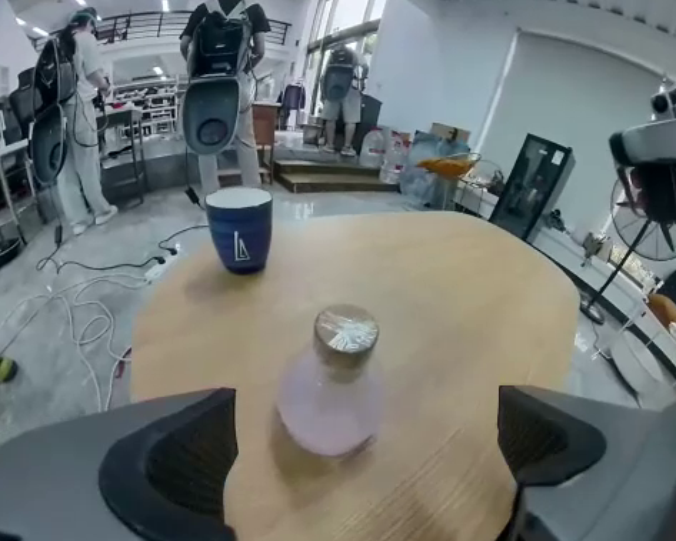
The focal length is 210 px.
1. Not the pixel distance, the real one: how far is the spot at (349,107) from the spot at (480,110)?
1.76 meters
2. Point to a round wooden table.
(458,289)
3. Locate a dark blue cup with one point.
(240,227)
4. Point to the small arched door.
This photo doesn't show any small arched door.
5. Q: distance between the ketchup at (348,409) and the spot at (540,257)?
This photo doesn't show any ketchup.
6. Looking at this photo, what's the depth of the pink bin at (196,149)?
This photo doesn't show any pink bin.
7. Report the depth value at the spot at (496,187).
2.21 meters
